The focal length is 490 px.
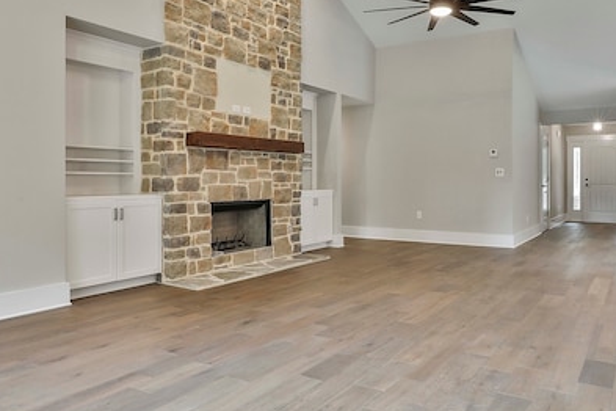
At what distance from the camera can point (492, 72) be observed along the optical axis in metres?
7.21

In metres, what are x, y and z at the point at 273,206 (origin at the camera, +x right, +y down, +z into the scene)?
(-0.42, 0.00, 6.42)

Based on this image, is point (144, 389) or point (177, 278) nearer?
point (144, 389)

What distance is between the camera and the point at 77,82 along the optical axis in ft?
16.2

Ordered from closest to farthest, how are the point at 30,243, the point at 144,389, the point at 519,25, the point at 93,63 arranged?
the point at 144,389 < the point at 30,243 < the point at 93,63 < the point at 519,25

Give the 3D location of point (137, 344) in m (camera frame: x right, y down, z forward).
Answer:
(-1.06, 0.87, 3.28)

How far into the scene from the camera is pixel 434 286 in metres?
4.68

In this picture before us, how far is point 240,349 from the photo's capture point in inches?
122

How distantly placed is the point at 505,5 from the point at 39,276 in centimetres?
645

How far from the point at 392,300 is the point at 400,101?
484 cm

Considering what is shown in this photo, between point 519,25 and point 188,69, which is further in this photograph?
point 519,25

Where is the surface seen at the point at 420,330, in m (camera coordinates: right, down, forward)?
(0.78, 0.85, 3.34)

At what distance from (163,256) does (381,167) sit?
4.39 m

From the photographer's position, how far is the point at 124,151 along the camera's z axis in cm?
529

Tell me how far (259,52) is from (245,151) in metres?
1.26

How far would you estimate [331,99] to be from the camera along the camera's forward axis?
24.9 ft

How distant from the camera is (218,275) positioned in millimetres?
5426

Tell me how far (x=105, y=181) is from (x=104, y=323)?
6.26 feet

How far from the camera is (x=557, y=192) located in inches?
448

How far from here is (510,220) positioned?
7.18 metres

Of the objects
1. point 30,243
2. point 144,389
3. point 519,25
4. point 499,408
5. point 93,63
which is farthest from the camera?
point 519,25

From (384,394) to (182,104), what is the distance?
382cm

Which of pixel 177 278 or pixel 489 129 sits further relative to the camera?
pixel 489 129
